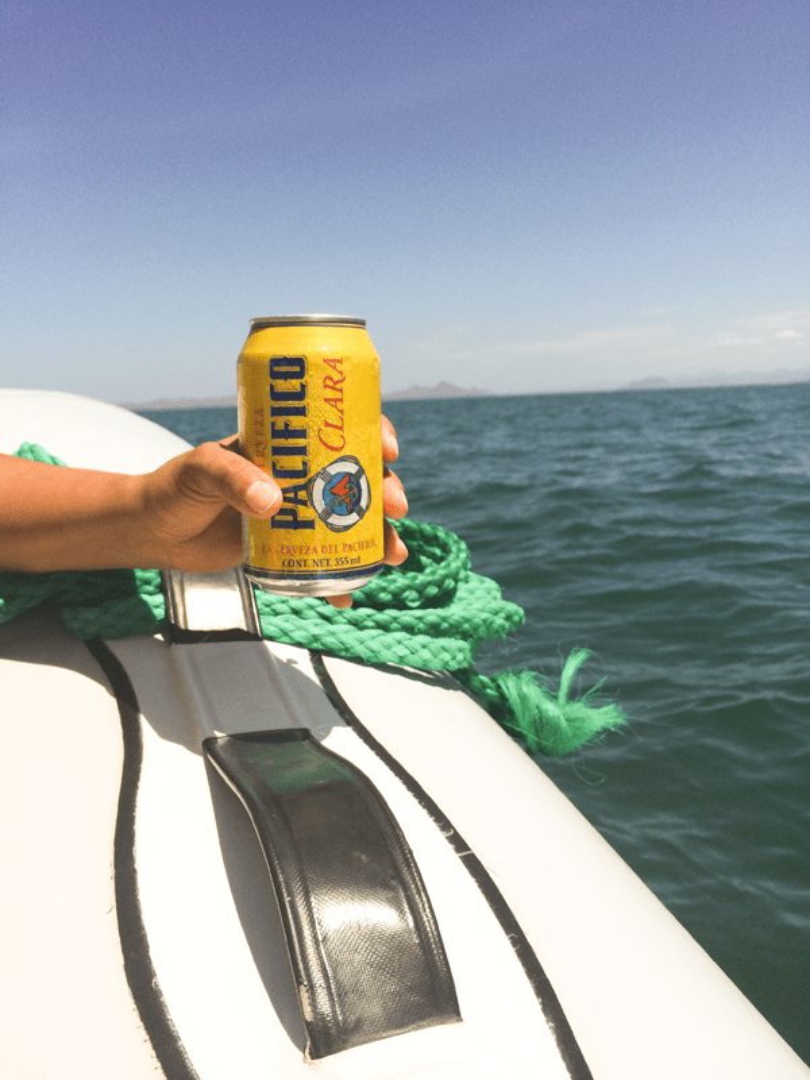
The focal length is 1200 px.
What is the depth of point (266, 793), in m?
0.505
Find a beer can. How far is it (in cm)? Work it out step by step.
Position in the image: (313, 452)
Edges: (308, 315), (319, 596)
Size in pixels = √((319 − 308)² + (596 − 315)²) = 281 px
True size ≈ 12.6 cm
Distance = focal length × true size / size in pixels = 1200 × 12.6 / 281 = 53.8 cm
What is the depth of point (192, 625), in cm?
65.0
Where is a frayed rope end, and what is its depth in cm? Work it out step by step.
Position in the image: (544, 708)
Edges: (452, 672), (620, 725)
Size in pixels = √((620 − 452)² + (725 − 672)²) = 176 px
True size ≈ 11.1 cm
Distance = focal length × true size / size in pixels = 1200 × 11.1 / 176 = 75.7 cm
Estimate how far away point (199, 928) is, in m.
0.469
